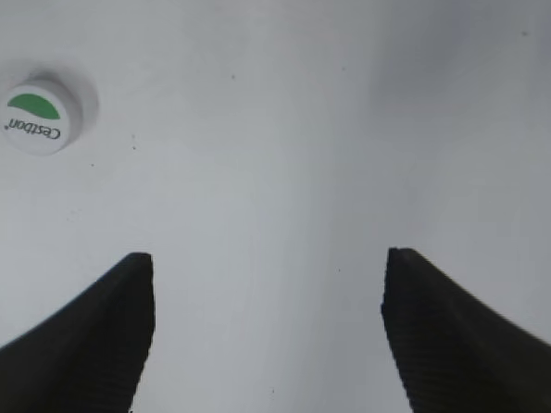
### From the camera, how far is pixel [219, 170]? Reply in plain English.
It's about 0.211 metres away.

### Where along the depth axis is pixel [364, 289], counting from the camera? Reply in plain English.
Pixel [364, 289] sits about 0.236 metres away.

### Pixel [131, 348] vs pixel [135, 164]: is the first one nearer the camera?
yes

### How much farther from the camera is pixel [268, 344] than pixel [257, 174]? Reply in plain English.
Pixel [268, 344] sits 0.041 metres further back.

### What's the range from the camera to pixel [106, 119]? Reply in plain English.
I'd estimate 0.202 metres.

